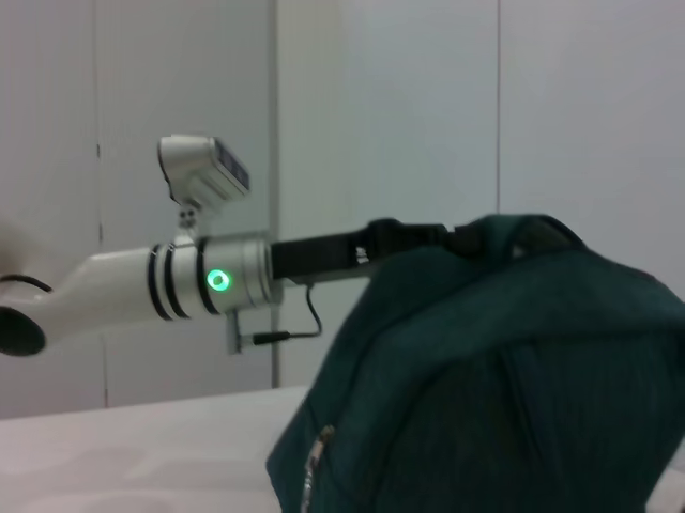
Q1. How far away from the viewer does the spot at <605, 105> sit (m)?
A1. 0.58

Q2. Need to know the nearer one: the spot at <11, 71> or the spot at <658, 45>.
A2. spot at <658, 45>

Q3. I need to know: is the spot at <132, 17> over 2 m from the camera? (Y/N)
A3. N

Q4. Check which of the spot at <315, 169> and the spot at <142, 384> is farther from the camera.
A4. spot at <142, 384>

Q5. Say the depth of the spot at <267, 138>. Measure in m.
A5. 1.38

